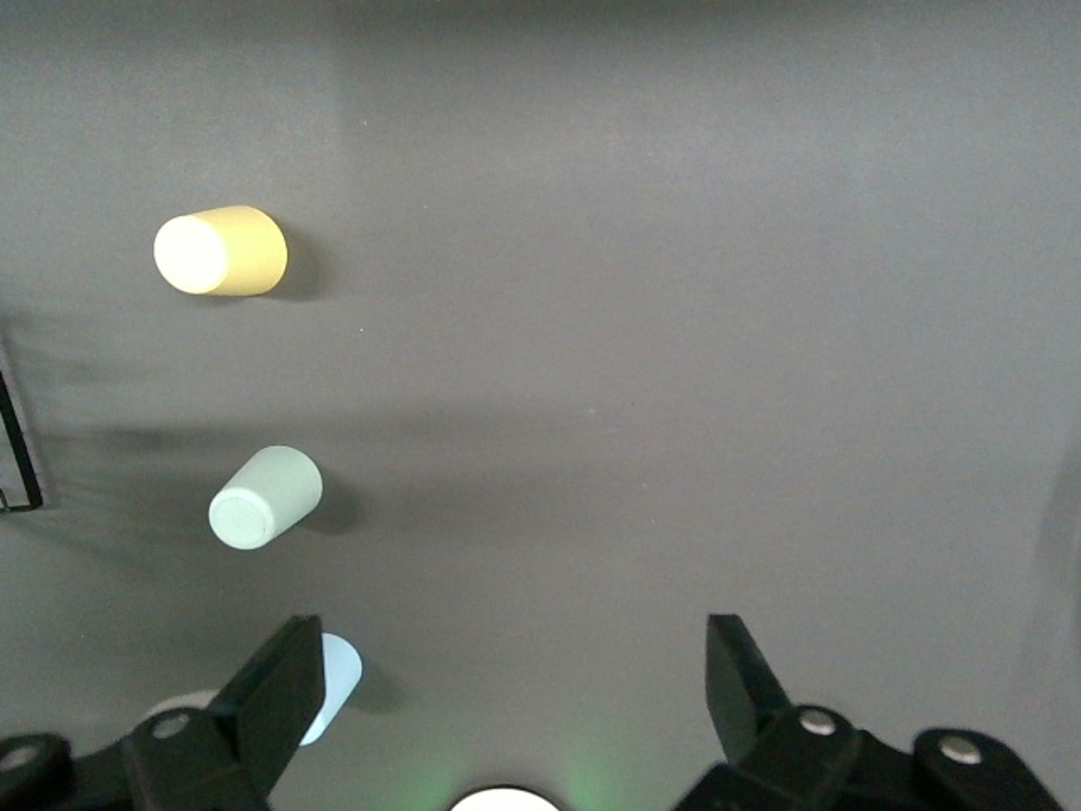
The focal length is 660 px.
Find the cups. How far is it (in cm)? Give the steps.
Position in the image: (267, 499)
Edge pixels: (224, 541), (308, 457)
Apparent span = √((308 - 224)² + (541 - 457)²) = 119 px
Real span ≈ 10.4 cm
Depth = focal length · real span / apparent span = 660 · 10.4 / 119 = 57.7 cm
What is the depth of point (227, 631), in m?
0.67
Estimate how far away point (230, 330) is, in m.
0.58
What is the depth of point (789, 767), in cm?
9.3
